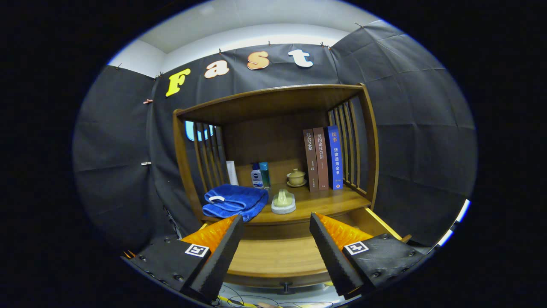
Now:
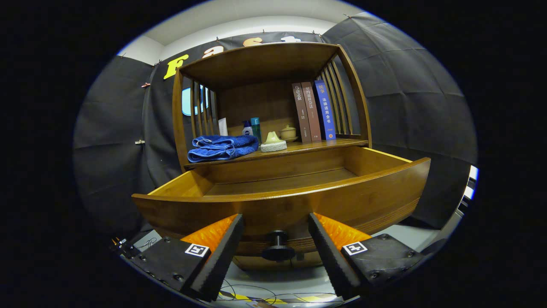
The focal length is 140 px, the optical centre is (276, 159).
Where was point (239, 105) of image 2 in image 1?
[245, 141]
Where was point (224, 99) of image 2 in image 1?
[231, 134]
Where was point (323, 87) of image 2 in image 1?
[336, 133]
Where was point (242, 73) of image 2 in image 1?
[249, 113]
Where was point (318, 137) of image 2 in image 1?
[325, 187]
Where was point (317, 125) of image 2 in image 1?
[326, 176]
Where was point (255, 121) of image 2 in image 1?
[264, 166]
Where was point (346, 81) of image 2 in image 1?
[356, 107]
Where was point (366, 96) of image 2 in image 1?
[377, 124]
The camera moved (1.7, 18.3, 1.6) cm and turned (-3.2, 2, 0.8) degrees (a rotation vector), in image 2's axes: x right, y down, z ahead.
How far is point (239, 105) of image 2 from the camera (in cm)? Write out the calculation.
Same point in image 1: (245, 141)
Lens distortion: too large to triangulate
Depth by eye ≈ 64.0 cm
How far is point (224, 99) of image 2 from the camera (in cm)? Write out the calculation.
Same point in image 1: (231, 134)
Lens distortion: too large to triangulate
Depth by eye ≈ 63.3 cm
